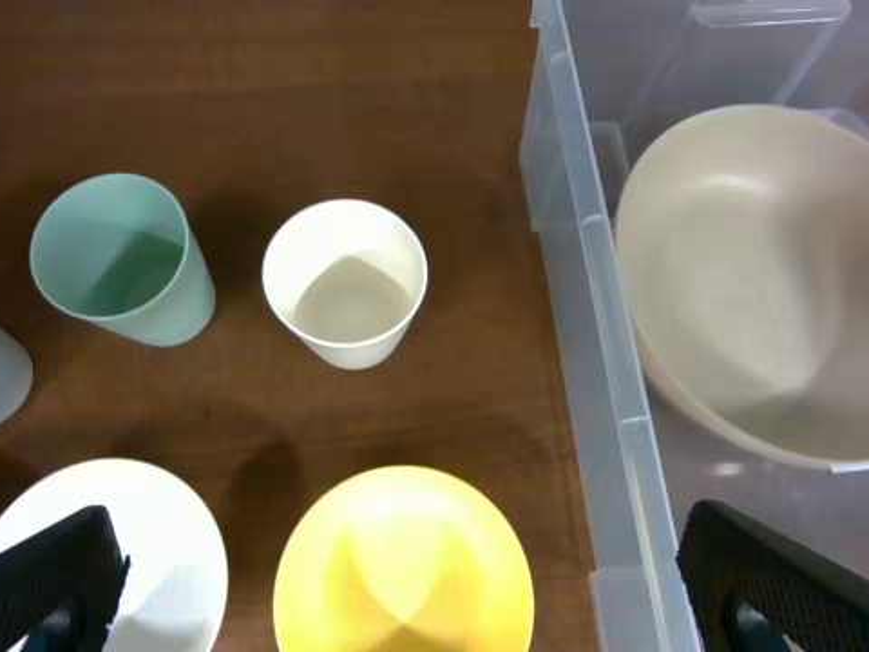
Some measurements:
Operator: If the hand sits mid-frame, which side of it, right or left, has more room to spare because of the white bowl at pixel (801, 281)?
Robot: Left
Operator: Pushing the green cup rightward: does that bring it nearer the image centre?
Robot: Yes
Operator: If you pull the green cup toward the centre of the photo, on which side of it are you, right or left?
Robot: Right
